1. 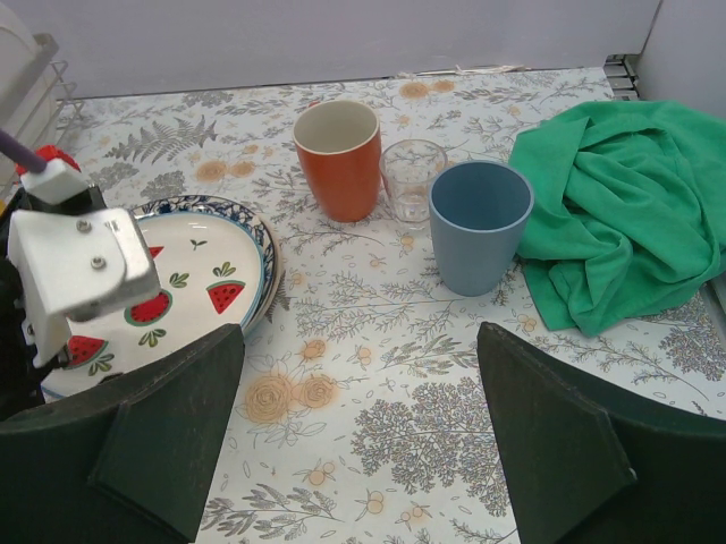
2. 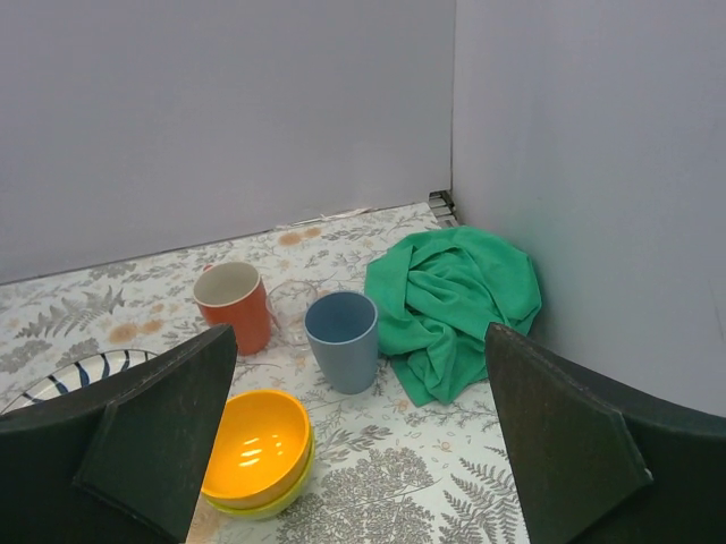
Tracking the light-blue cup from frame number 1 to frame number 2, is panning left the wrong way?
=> No.
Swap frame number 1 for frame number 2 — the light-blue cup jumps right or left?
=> Left.
